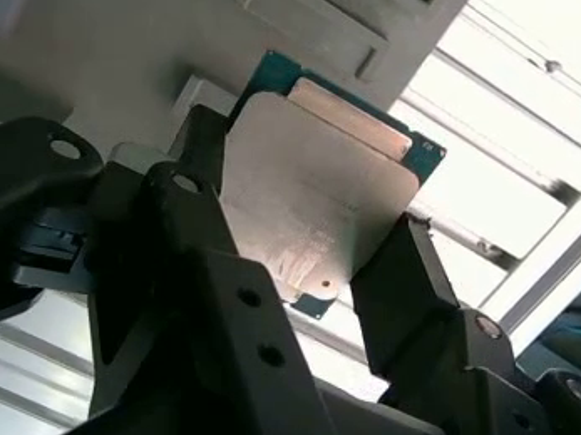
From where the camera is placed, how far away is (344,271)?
0.151 meters

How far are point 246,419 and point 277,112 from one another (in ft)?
0.254

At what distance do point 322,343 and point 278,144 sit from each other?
0.208 metres

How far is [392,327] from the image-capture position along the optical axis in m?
0.135

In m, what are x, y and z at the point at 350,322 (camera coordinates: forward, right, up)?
(0.324, 0.029, -0.051)

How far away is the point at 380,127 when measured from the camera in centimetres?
13.7

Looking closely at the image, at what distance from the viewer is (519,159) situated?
28.8 centimetres

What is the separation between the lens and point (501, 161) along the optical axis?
0.944 feet

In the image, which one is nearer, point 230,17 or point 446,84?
point 230,17

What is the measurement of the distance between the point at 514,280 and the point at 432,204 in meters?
0.058

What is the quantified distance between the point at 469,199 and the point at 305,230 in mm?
167

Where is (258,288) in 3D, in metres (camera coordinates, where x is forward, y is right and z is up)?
(0.088, -0.004, -0.009)

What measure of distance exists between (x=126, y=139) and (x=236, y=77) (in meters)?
0.053

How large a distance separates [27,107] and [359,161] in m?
0.173

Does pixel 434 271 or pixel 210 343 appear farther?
pixel 434 271

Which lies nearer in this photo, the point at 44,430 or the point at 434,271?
the point at 434,271

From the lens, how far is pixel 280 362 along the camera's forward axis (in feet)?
0.257

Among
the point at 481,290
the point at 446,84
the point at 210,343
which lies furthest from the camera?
the point at 481,290

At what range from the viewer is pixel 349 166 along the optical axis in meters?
0.139

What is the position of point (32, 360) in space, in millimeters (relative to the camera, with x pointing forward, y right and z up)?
(327, -130, -72)

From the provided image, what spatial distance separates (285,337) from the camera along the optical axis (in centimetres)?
8.2

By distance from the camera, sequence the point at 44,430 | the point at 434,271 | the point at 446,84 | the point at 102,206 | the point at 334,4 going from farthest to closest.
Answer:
the point at 44,430 > the point at 446,84 > the point at 334,4 > the point at 434,271 > the point at 102,206

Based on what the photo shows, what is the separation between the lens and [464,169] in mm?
288
